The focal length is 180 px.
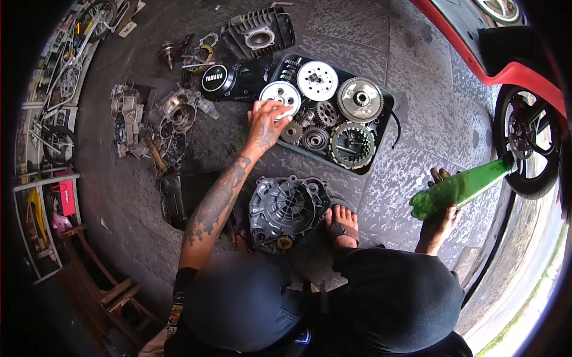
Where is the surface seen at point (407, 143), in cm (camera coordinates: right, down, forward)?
(34.8, -10.4, 48.7)

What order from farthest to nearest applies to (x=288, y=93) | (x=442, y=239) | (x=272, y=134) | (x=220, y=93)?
(x=220, y=93)
(x=288, y=93)
(x=272, y=134)
(x=442, y=239)

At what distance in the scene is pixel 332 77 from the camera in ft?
1.395

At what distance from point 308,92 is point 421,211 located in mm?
374

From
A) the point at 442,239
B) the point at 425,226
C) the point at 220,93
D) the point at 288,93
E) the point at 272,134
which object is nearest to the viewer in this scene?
the point at 442,239

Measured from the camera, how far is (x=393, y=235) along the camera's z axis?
52.4 cm

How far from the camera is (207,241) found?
295 mm

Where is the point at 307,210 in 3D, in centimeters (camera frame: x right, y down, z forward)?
(3.8, 9.3, 52.0)

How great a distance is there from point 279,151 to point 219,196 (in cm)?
25.6

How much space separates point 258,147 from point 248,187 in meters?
0.214

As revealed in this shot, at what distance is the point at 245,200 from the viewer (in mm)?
542

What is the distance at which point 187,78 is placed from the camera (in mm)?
520

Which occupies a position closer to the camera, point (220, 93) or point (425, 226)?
point (425, 226)

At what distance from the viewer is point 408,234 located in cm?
51.6

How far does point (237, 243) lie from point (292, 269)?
0.671 ft

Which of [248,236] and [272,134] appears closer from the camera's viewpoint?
[272,134]

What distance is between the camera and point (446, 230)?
0.224 meters

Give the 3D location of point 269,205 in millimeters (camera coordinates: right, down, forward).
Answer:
(-76, 81, 532)

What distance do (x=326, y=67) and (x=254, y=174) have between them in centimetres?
37.2

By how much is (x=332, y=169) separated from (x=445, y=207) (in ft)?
1.118

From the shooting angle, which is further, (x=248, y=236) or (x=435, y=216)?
(x=248, y=236)

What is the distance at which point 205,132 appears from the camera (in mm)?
545

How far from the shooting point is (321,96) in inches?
17.21
